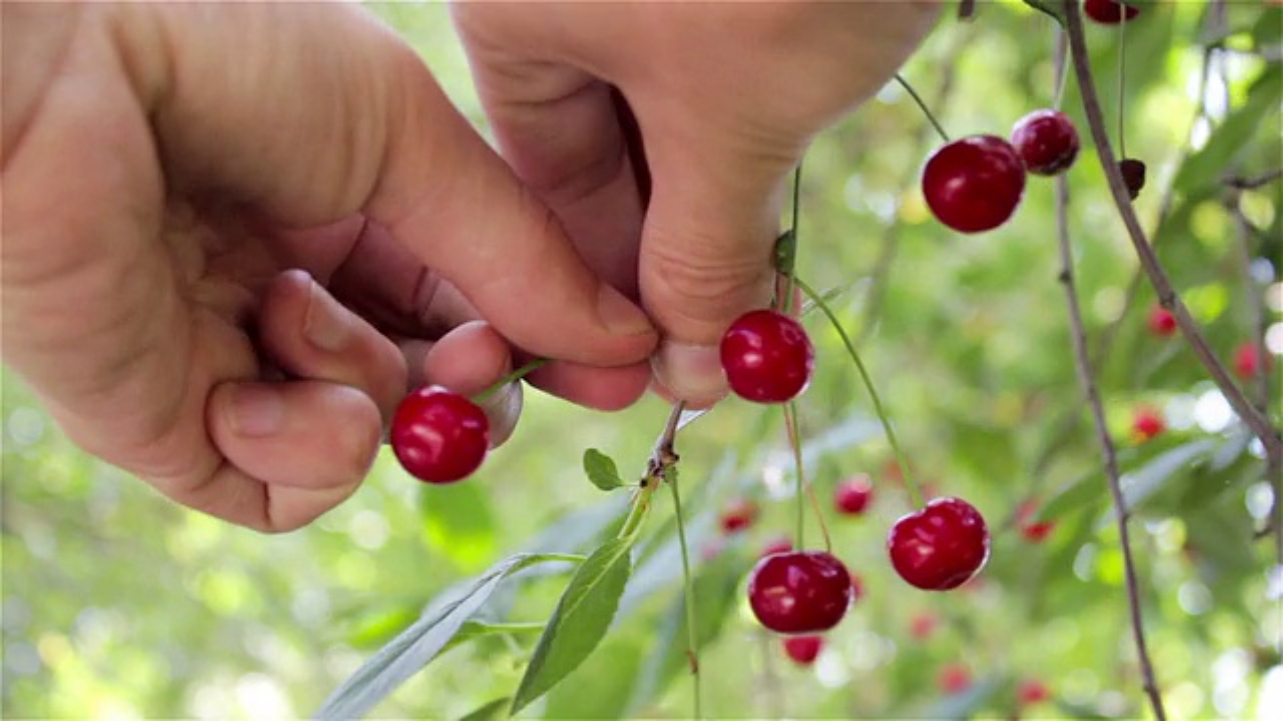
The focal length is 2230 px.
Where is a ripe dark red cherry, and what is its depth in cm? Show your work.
Pixel: (800, 591)
Edge pixels: (748, 593), (854, 589)
Apparent size = √((854 - 748)² + (593 - 589)²) = 106 px
Actual size ≈ 2.0 cm
Distance from the camera = focal length × actual size / apparent size = 2230 × 2.0 / 106 = 42.1 cm
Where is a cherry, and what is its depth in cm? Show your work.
Pixel: (975, 183)
Edge pixels: (927, 203), (1023, 161)
Apparent size = √((1023 - 927)² + (203 - 161)²) = 105 px
Actual size ≈ 1.9 cm
Distance from the camera = focal length × actual size / apparent size = 2230 × 1.9 / 105 = 40.4 cm
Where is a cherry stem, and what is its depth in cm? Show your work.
Pixel: (871, 391)
Edge pixels: (800, 279), (923, 505)
Apparent size = √((923 - 800)² + (505 - 279)²) = 257 px
Actual size ≈ 4.7 cm
Distance from the camera = focal length × actual size / apparent size = 2230 × 4.7 / 257 = 40.8 cm
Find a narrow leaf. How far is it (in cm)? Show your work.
Pixel: (578, 619)
Edge pixels: (514, 713), (630, 537)
Apparent size = √((630 - 514)² + (713 - 537)²) = 211 px
Actual size ≈ 3.7 cm
Distance from the camera = focal length × actual size / apparent size = 2230 × 3.7 / 211 = 39.1 cm
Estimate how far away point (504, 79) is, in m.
0.379
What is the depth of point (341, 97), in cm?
37.3
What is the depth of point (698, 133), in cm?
34.4
